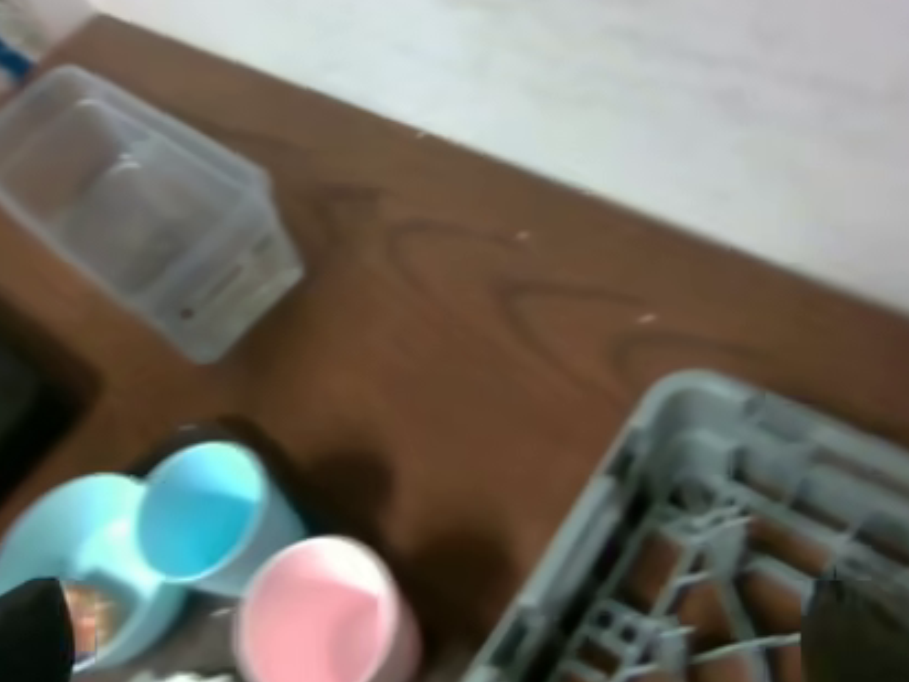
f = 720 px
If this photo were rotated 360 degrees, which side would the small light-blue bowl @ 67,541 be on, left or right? Left.
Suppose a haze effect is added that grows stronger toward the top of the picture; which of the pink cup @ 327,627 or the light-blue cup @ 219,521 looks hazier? The light-blue cup.
